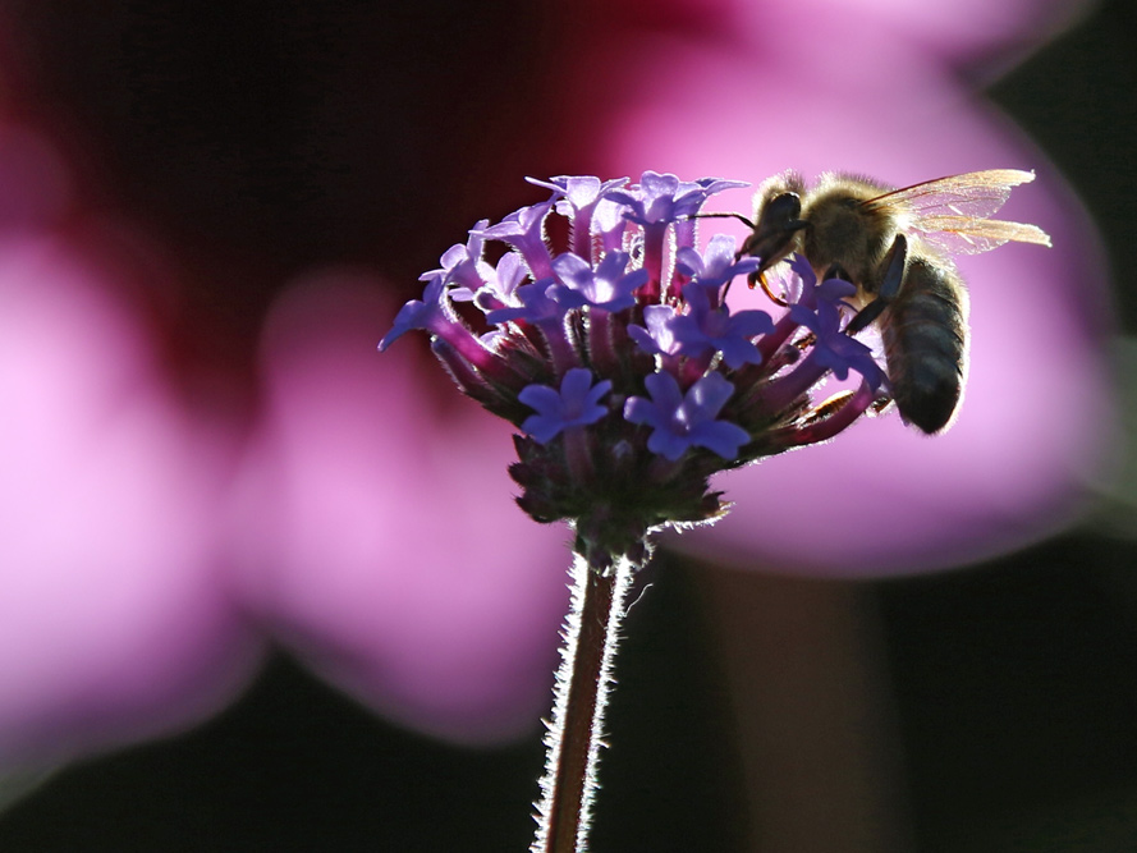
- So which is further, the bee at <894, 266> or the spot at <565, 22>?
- the spot at <565, 22>
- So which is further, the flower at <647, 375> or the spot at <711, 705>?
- the spot at <711, 705>
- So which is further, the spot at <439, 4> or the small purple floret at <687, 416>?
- the spot at <439, 4>
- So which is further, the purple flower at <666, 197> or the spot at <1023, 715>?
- the spot at <1023, 715>
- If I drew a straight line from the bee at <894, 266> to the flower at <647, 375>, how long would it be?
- roughly 0.014 metres
